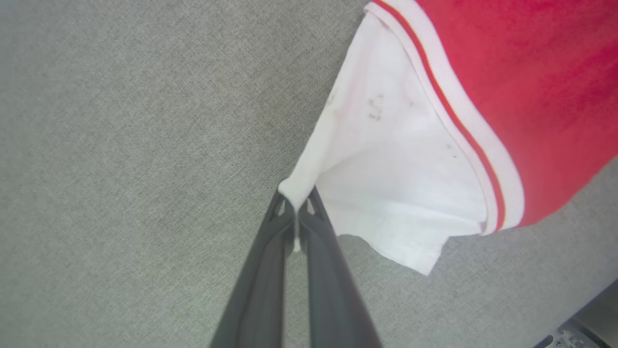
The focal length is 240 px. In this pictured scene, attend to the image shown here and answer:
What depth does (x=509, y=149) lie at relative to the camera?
138 mm

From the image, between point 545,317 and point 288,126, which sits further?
point 545,317

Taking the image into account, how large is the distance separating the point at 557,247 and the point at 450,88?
0.14 meters

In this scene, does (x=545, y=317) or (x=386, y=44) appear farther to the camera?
(x=545, y=317)

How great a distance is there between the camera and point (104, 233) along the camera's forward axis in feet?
0.52

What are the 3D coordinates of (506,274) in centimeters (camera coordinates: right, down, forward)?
(13.6, 7.5, 15.7)

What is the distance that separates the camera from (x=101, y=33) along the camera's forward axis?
0.497 feet

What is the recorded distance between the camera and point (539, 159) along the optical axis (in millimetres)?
134

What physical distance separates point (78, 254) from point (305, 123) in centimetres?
19.0

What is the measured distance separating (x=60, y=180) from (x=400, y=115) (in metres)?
0.24

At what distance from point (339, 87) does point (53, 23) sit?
21.2cm

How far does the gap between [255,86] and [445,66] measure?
0.11 m

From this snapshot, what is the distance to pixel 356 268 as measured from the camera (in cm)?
15.3

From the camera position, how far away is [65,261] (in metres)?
0.17

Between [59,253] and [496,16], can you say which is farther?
[59,253]

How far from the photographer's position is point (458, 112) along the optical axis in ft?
0.45

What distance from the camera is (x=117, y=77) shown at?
15.1 centimetres

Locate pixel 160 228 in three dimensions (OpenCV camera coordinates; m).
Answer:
(-0.100, 0.042, 0.156)

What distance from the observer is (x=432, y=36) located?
0.14m

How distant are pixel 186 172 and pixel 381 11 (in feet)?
0.51

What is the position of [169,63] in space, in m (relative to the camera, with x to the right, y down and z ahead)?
(-0.088, -0.065, 0.147)
